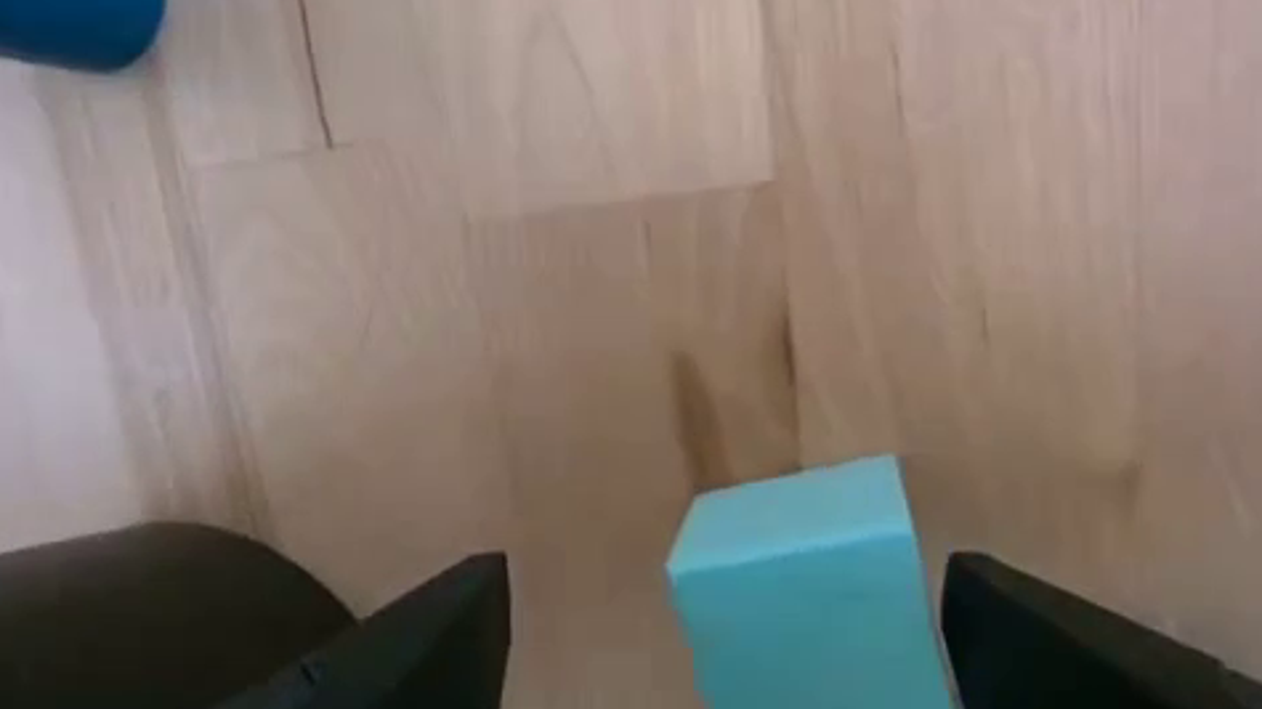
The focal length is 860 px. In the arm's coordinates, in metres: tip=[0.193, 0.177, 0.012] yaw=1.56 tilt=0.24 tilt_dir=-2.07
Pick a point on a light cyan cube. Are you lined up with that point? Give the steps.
Light cyan cube: pixel (806, 606)
Going straight down, the gripper lands at: (730, 585)
Gap right in the picture ≈ 0.010 m
Gap up in the picture ≈ 0.001 m
Picture right, in the arm's axes = (cos(yaw), sin(yaw)) = (cos(1.56), sin(1.56)) = (0.011, 1.000)
Picture up, in the arm's axes = (-sin(yaw), cos(yaw)) = (-1.000, 0.011)
Move = gap right × picture right + gap up × picture up = 0.010 × (0.011, 1.000) + 0.001 × (-1.000, 0.011) = (-0.001, 0.010) m
Goal = tip + move = (0.193, 0.177) + (-0.001, 0.010) = (0.192, 0.187) m
Length of the move = √((-0.001)² + 0.010²) = 0.010 m
Lined up (within 0.02 m)? 0.010 < 0.02, so yes
